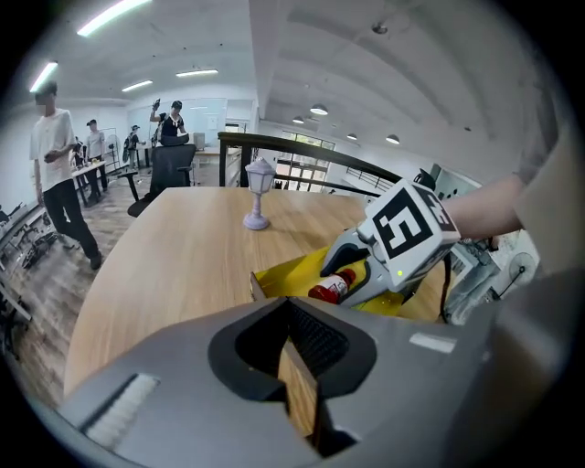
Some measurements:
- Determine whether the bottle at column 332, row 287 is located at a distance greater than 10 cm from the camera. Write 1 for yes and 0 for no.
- 1
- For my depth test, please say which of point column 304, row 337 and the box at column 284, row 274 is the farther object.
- the box at column 284, row 274
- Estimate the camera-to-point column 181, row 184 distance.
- About 117.5 cm from the camera.
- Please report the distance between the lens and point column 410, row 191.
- About 10.0 cm from the camera.
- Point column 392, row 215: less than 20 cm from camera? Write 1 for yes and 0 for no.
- 1
